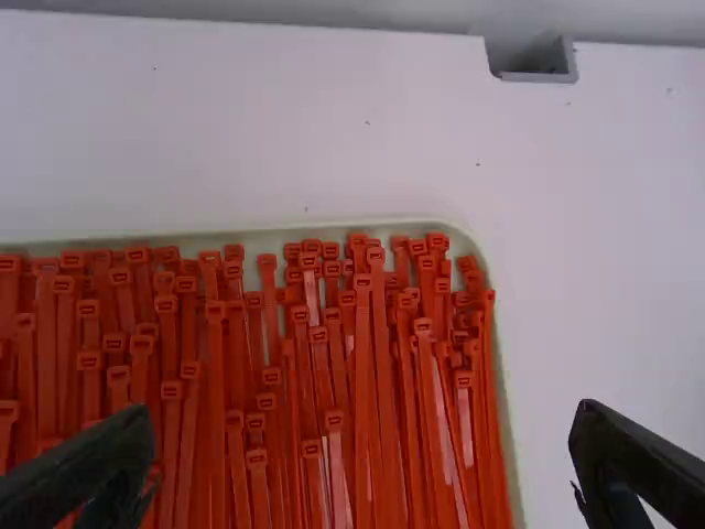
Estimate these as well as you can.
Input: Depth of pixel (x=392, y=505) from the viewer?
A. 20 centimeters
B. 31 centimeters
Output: A
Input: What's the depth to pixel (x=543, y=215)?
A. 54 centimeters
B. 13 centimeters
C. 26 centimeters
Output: C
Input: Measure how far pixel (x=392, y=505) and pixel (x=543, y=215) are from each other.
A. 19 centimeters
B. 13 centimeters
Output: A
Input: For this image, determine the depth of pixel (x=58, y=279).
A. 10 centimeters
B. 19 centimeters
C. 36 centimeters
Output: B
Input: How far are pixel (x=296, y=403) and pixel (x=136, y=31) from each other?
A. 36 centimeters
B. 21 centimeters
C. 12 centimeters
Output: B
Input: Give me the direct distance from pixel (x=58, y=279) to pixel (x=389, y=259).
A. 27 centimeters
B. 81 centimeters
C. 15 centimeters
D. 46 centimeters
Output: C
